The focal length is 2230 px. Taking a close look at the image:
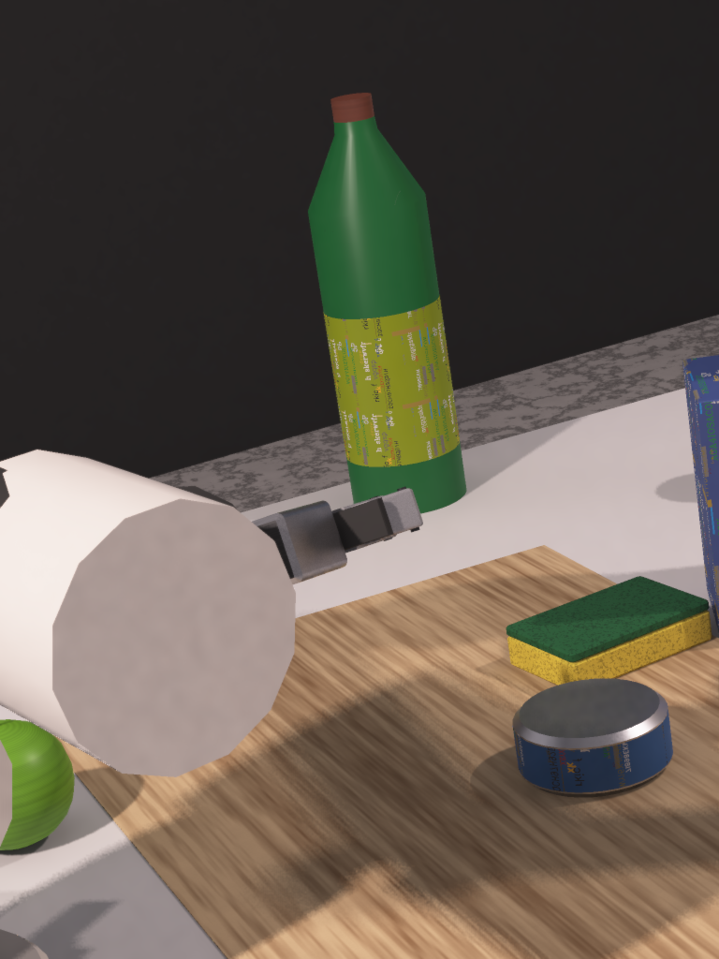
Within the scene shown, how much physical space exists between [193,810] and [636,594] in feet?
1.052

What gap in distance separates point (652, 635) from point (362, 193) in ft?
1.451

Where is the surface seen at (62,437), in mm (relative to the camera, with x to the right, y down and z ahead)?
(-543, -76, 4083)

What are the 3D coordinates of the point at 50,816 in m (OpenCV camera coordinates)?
(-0.169, 0.184, 1.218)

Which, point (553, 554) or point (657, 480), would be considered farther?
point (657, 480)

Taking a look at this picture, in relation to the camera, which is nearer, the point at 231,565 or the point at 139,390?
the point at 231,565

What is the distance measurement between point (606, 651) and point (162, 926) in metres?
0.340

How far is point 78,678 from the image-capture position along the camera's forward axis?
83.1cm

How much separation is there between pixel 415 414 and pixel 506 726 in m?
0.417

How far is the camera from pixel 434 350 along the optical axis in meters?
1.663

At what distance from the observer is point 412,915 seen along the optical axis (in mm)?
1100

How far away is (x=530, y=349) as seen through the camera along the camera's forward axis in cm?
450.3

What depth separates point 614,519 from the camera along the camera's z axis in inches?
63.34

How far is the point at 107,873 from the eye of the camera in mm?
1194

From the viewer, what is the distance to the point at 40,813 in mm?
1212

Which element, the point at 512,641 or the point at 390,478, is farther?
the point at 390,478

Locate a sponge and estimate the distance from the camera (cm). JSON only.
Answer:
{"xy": [609, 632], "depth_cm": 133.7}

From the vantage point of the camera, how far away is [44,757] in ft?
3.993

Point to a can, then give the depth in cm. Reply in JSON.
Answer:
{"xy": [593, 737], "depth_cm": 118.2}
